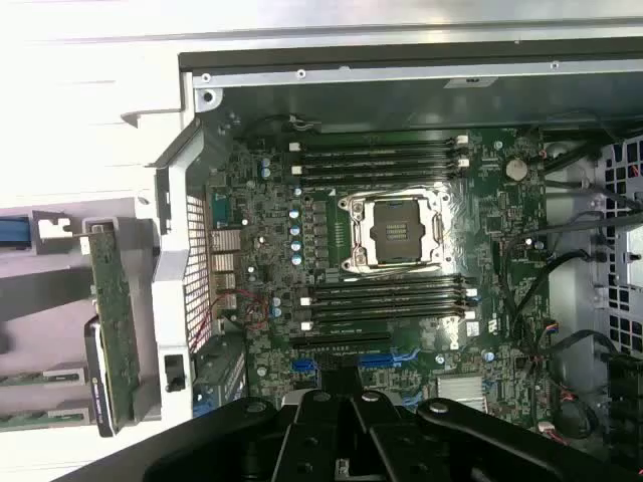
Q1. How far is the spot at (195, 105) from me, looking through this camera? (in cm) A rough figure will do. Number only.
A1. 21

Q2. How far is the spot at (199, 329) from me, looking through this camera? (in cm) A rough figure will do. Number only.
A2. 28

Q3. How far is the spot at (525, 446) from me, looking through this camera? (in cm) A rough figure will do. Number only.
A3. 8

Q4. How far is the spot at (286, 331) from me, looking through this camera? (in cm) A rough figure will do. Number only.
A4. 36

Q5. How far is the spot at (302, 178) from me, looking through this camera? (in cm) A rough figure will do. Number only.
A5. 35

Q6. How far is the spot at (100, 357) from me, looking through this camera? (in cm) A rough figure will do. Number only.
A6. 29

